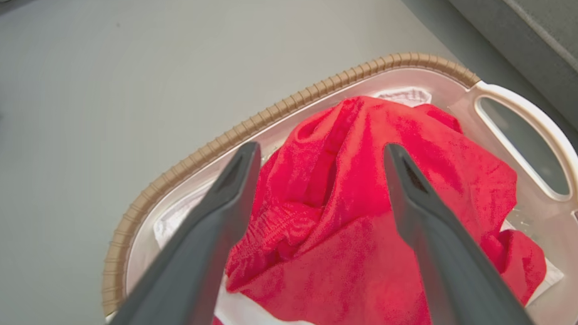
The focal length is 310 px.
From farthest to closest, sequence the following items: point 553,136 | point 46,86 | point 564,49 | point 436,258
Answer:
1. point 46,86
2. point 564,49
3. point 553,136
4. point 436,258

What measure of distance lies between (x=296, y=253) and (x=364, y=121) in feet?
0.31

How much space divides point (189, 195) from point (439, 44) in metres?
0.39

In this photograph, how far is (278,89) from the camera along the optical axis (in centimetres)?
38.3

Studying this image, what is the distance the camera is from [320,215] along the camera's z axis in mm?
195

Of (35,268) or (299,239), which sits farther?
(35,268)

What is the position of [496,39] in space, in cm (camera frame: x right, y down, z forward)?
(26.2, -15.4, 34.5)

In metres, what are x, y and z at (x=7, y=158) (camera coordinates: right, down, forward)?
(-0.317, -0.005, 0.355)

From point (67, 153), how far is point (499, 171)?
431mm

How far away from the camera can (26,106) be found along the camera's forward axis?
0.37m

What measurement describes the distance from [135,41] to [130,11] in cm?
5.2

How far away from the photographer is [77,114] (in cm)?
37.0

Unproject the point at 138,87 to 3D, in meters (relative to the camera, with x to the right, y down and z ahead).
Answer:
(-0.184, -0.093, 0.381)

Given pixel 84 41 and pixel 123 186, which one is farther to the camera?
pixel 84 41

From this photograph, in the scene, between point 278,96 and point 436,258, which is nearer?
point 436,258

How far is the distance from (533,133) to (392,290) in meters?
0.35

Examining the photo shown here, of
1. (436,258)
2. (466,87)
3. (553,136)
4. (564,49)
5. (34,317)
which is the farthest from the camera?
(34,317)

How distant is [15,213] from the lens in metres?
0.34

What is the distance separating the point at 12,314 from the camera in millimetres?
315

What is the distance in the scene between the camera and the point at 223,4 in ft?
1.37

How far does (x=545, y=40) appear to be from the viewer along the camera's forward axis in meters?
0.28

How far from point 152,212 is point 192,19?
0.31 meters

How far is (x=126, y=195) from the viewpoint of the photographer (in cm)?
34.7
